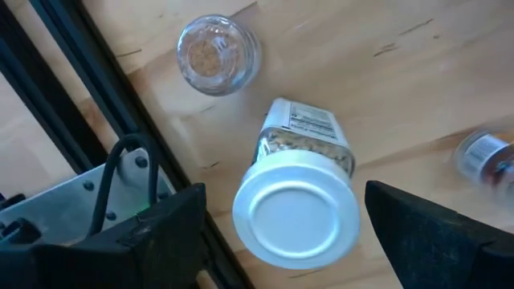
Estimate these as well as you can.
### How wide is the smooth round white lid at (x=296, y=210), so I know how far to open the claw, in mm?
41

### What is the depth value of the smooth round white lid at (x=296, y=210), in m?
0.083

